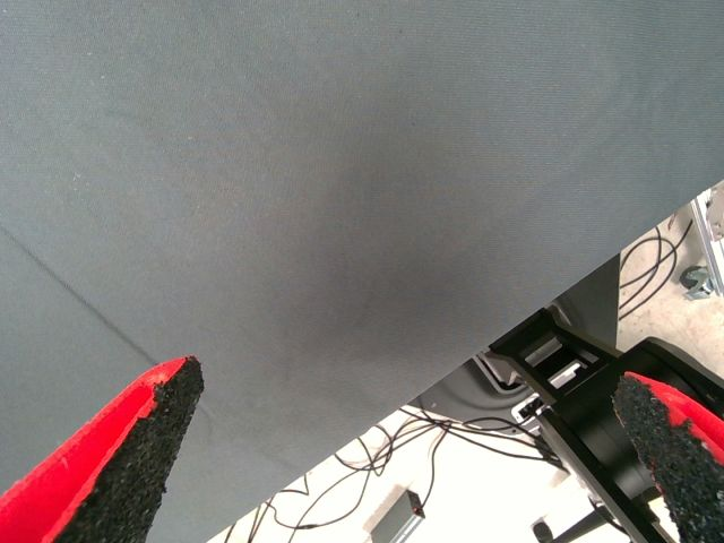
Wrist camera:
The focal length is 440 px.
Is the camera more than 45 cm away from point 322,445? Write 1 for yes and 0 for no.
0
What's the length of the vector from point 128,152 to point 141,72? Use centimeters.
3.3 cm
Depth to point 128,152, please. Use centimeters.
18.7 cm
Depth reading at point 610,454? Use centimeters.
46.3 cm
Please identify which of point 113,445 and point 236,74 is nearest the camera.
point 113,445
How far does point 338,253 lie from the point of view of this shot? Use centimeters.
21.5 cm
